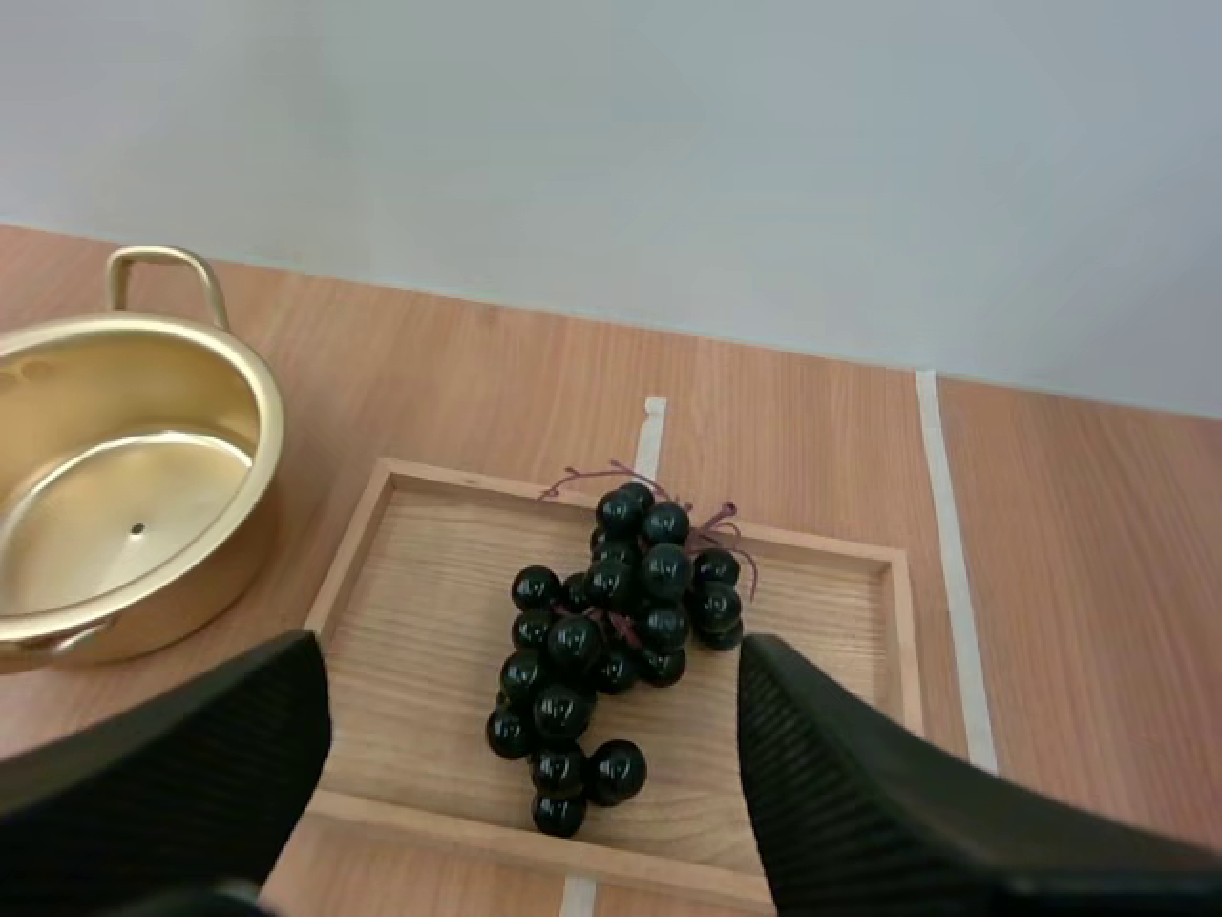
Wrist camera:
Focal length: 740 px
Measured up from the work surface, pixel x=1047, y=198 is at 0.124 m.
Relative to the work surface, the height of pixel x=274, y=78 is 0.126 m.
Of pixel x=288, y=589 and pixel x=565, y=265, pixel x=288, y=589 is lower.
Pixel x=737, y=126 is 0.136 m above the work surface.
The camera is 0.317 m above the work surface.
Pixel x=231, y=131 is 0.093 m above the work surface.
